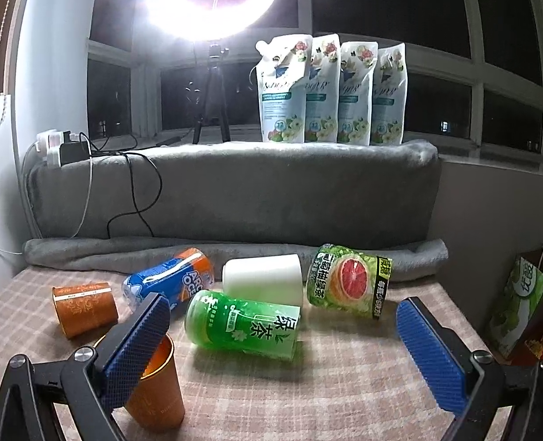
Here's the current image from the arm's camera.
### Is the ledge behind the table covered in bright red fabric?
No, the covering is grey.

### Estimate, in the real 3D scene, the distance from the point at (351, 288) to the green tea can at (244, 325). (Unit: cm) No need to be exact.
13

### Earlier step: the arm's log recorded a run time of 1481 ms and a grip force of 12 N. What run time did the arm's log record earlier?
The log recorded a run time of 1481 ms.

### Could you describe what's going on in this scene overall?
A wooden table holds several colourful cylindrical objects, most of them lying on their sides. Behind it is a ledge covered in grey fabric with a row of patterned pouches on top, in front of dark windows. A bright lamp shines at the top, and gripper fingers show at the bottom corners.

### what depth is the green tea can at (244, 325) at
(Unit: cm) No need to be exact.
26

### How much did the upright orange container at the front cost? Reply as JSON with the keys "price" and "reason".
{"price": null, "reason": "The photo can't show what it cost."}

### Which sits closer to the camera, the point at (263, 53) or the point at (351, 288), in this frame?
point at (351, 288)

